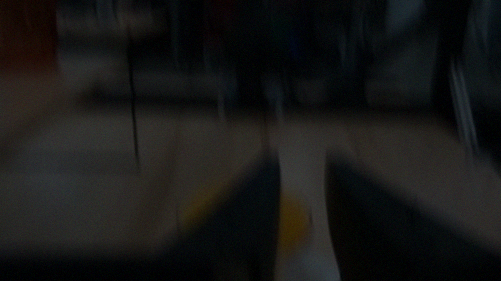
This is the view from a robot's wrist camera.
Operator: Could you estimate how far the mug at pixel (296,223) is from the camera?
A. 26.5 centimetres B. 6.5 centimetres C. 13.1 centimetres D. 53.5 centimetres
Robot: A.
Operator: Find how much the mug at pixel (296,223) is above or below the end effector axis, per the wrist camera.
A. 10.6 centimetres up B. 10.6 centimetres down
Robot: B.
